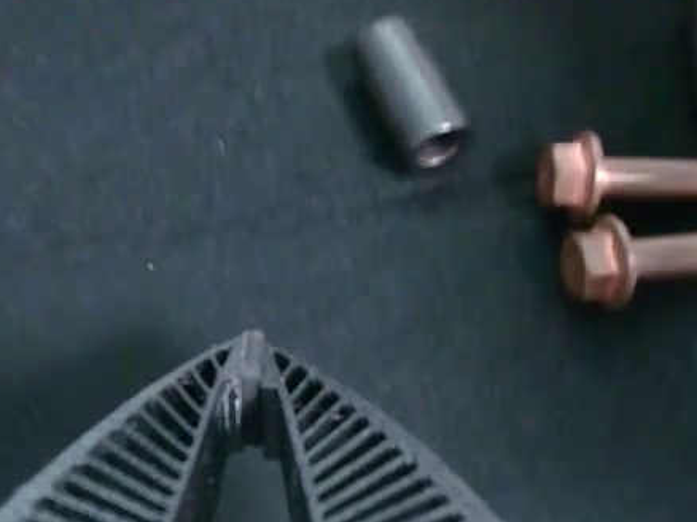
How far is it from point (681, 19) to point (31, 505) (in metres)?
0.187

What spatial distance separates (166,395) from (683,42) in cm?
15.8

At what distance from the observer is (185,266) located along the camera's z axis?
16.5 cm

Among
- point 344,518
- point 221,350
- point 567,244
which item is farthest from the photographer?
point 567,244

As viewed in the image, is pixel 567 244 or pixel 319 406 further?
pixel 567 244

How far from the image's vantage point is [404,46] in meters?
0.172

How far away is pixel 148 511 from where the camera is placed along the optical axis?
0.086m

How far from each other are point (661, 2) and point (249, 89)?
109mm

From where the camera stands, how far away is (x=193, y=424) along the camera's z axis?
108 mm

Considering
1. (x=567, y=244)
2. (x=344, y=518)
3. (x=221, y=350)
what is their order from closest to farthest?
(x=344, y=518), (x=221, y=350), (x=567, y=244)

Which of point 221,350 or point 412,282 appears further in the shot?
point 412,282

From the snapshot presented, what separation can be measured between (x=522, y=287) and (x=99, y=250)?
3.84 inches

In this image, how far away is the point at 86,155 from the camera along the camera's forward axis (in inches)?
6.92

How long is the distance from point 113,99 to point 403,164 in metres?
0.076

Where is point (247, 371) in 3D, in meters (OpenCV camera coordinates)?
(-0.017, 0.018, 0.118)

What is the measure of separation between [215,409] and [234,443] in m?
0.011

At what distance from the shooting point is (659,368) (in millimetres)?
158

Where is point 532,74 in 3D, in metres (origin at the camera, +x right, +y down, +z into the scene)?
(0.046, -0.047, 0.186)

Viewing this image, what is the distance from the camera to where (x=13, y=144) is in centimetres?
17.7

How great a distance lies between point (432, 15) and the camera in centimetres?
19.2

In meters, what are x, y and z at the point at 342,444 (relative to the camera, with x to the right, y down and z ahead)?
(-0.001, 0.026, 0.101)

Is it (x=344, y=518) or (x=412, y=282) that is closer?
(x=344, y=518)

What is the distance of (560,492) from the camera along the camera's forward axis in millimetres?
148
